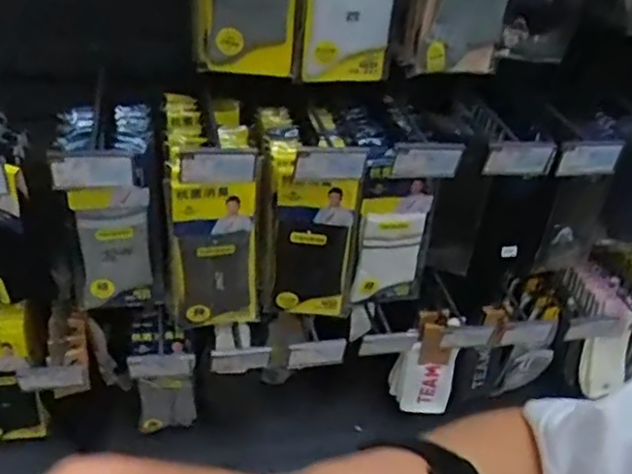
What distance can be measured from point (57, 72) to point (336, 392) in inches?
27.74

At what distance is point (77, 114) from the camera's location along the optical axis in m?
0.843

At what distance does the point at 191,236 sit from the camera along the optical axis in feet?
2.579

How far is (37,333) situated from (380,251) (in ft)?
1.649

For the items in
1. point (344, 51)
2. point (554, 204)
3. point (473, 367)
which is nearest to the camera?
point (344, 51)

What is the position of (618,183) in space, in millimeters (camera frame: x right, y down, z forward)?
(462, -81, 1000)

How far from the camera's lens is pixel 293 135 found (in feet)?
2.850

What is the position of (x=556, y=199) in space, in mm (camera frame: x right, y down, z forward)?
(373, -59, 1015)

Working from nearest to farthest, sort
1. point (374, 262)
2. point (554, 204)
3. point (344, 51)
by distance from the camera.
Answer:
point (344, 51) < point (374, 262) < point (554, 204)

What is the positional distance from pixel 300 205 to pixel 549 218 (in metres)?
0.459

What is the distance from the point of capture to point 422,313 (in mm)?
1061

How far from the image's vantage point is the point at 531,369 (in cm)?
121.4

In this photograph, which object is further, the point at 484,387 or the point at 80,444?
the point at 484,387

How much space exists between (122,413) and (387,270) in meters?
0.511

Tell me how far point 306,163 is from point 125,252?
0.282 meters

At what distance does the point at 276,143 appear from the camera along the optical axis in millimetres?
829

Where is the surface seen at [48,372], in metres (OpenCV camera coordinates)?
(-0.340, 0.173, 0.834)

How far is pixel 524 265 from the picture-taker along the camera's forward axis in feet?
3.640

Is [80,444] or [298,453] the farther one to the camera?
[298,453]

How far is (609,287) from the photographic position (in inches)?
48.10

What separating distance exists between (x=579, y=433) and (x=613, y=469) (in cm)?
2.2

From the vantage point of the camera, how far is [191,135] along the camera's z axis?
815mm

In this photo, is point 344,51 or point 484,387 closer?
point 344,51
